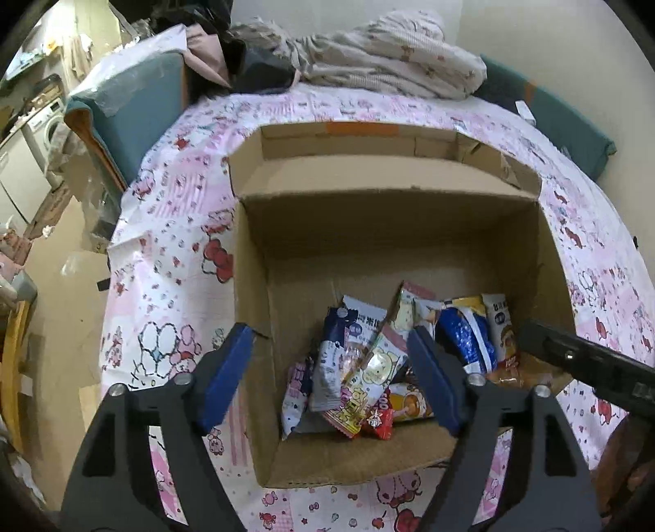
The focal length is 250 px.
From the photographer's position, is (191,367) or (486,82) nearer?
(191,367)

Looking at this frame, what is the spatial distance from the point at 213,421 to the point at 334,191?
0.14 m

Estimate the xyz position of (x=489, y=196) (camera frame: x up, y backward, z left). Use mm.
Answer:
(56, -177, -135)

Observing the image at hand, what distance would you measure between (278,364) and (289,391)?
1.23 inches

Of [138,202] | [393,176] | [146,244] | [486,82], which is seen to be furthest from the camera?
[486,82]

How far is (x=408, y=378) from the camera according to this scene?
18.3 cm

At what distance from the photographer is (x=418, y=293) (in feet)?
0.79

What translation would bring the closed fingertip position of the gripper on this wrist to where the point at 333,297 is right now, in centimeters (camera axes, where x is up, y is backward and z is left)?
(0.2, -10.8, -0.4)

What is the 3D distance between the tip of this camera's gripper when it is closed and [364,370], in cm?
7.4

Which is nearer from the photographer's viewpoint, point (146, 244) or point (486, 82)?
point (146, 244)

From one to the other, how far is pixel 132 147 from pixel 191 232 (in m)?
0.25

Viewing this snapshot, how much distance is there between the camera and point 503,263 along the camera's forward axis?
24.9cm

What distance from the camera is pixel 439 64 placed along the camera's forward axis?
0.62 meters

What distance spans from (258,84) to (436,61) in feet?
1.99

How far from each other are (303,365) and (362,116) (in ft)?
1.83

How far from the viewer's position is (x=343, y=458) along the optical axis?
13.0 cm

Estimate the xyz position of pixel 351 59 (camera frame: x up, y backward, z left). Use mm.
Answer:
(706, -667, -79)

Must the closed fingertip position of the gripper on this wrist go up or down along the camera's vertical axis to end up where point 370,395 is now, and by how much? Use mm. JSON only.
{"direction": "down", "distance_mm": 67}

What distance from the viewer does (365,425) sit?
0.16 meters

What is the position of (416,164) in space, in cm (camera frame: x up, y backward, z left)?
(10.5, -24.6, -9.4)

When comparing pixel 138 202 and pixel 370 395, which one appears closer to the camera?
pixel 370 395

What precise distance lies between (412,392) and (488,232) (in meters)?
0.19

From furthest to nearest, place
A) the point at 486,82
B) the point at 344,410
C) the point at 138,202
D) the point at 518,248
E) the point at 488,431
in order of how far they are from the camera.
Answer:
1. the point at 486,82
2. the point at 138,202
3. the point at 518,248
4. the point at 344,410
5. the point at 488,431

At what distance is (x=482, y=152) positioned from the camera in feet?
0.88

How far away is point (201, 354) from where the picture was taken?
21.9 cm

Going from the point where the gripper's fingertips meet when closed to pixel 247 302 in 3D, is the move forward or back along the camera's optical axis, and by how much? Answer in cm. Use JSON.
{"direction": "forward", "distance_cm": 2.0}

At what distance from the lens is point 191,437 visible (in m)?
0.05
